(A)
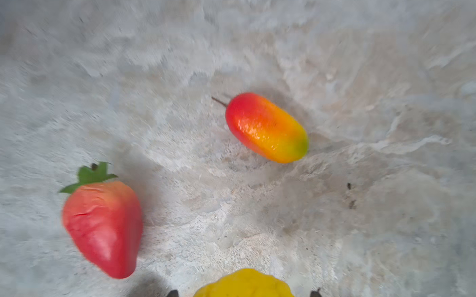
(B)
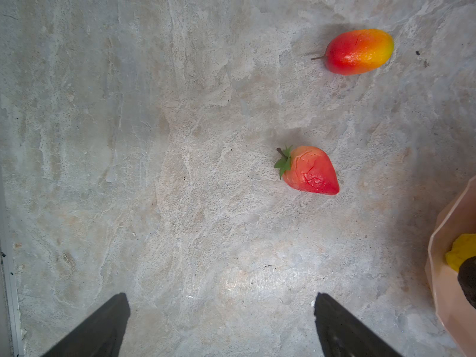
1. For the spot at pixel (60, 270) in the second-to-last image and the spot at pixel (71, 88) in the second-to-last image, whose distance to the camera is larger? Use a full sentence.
Comparing the spot at pixel (71, 88) in the second-to-last image and the spot at pixel (60, 270) in the second-to-last image, the more distant object is the spot at pixel (71, 88) in the second-to-last image.
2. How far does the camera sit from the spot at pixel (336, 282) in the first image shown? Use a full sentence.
The spot at pixel (336, 282) in the first image shown has a depth from the camera of 0.209 m.
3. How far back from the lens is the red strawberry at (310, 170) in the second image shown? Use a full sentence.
From the lens, the red strawberry at (310, 170) in the second image shown is about 0.234 m away.
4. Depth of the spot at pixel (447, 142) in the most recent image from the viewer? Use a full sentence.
The spot at pixel (447, 142) in the most recent image is at a depth of 0.302 m.
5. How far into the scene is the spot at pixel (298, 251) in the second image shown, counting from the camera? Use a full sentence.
The distance between the lens and the spot at pixel (298, 251) in the second image shown is 0.280 m.
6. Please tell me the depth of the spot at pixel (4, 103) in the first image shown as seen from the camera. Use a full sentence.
In camera coordinates, the spot at pixel (4, 103) in the first image shown has a depth of 0.251 m.
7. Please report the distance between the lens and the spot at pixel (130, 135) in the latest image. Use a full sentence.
The spot at pixel (130, 135) in the latest image lies at roughly 0.254 m from the camera.
